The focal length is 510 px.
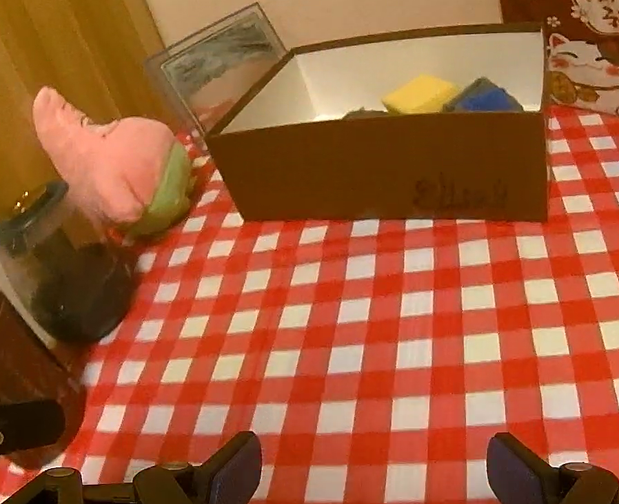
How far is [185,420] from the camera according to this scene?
412 mm

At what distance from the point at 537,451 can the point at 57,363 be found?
0.426m

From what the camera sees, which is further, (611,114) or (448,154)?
(611,114)

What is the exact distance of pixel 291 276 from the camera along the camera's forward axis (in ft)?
1.677

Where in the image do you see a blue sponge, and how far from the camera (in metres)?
(486,98), 0.512 metres

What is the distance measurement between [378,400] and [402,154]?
8.75 inches

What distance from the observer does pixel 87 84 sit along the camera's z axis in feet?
2.298

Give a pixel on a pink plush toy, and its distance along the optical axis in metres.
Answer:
[113, 166], 0.576 metres

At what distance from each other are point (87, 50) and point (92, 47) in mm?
16

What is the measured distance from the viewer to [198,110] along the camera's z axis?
764 millimetres

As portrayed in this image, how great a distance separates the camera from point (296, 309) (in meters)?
0.474

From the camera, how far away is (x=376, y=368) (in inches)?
15.39

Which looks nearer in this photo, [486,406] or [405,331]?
[486,406]

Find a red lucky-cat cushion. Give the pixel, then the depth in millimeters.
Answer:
(600,27), 488 millimeters

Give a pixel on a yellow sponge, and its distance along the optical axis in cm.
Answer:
(418, 93), 58.1 cm

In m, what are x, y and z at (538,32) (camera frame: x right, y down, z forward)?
(0.264, -0.274, 0.542)

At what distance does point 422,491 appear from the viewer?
29.9 cm

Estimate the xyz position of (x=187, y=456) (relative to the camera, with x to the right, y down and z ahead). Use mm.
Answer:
(-102, 159, 383)

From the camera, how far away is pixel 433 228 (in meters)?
0.492

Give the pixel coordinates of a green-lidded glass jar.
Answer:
(58,269)

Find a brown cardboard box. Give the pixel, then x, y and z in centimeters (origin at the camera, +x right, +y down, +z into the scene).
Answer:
[396, 172], at (8.1, -7.5, 47.8)

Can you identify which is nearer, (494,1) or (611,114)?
(611,114)

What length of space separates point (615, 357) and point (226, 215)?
1.523ft
